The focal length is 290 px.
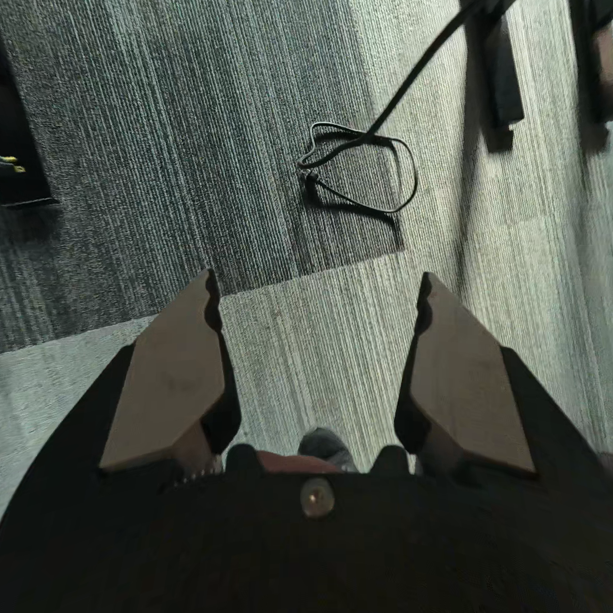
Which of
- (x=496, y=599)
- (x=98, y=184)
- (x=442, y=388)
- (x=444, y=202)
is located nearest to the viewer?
(x=496, y=599)

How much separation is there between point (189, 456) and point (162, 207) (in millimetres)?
616

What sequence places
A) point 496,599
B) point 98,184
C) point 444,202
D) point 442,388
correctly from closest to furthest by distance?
point 496,599
point 442,388
point 98,184
point 444,202

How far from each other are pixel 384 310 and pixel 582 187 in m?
0.681

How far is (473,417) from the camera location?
0.066m

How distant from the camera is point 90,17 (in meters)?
0.537

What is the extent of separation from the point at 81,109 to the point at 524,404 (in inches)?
30.37

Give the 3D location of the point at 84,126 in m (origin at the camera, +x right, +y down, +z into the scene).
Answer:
(-0.409, -0.336, 0.546)

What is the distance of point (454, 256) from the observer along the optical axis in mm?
698

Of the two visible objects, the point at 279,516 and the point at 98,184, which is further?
the point at 98,184

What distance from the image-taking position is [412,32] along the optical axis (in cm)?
64.4

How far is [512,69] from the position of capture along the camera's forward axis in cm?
66.2

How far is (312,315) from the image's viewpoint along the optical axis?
644 millimetres

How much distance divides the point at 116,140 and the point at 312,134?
38.3cm

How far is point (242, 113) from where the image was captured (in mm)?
592

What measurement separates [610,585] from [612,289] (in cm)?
113.2

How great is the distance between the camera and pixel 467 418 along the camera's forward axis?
0.066 metres

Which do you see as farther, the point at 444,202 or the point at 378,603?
the point at 444,202

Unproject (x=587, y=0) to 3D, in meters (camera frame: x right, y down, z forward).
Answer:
(0.738, -0.801, 0.690)

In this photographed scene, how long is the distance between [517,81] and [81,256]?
1.050m

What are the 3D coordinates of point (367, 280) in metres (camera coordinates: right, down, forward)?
(0.144, -0.061, 0.662)

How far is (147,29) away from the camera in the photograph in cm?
55.3
